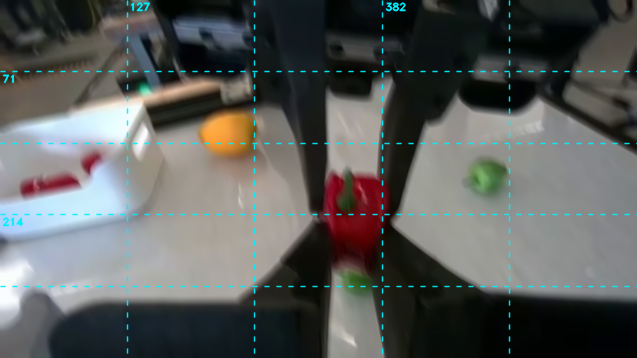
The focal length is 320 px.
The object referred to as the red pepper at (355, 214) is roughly 2.9 cm long.
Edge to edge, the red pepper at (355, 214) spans 1.7 cm.
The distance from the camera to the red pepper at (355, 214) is 9.6 cm.
